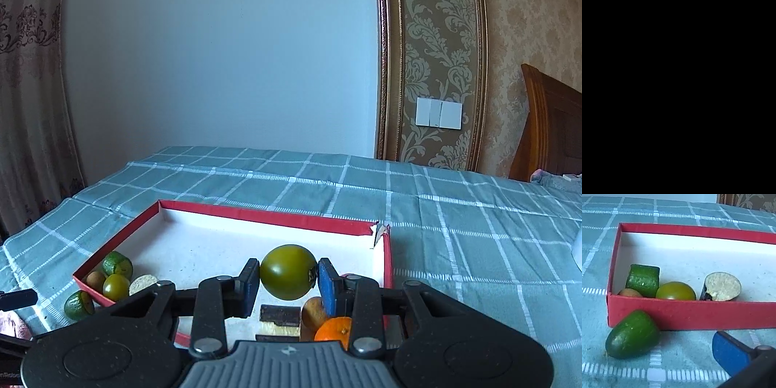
The z-distance from the camera to the spot at pixel 754,224 is 554 mm.
The real-world distance between the spot at pixel 754,224 and the spot at pixel 598,253 is approximately 378 mm.
Of the spot at pixel 614,307 and the spot at pixel 688,205, nearest the camera position is the spot at pixel 614,307.
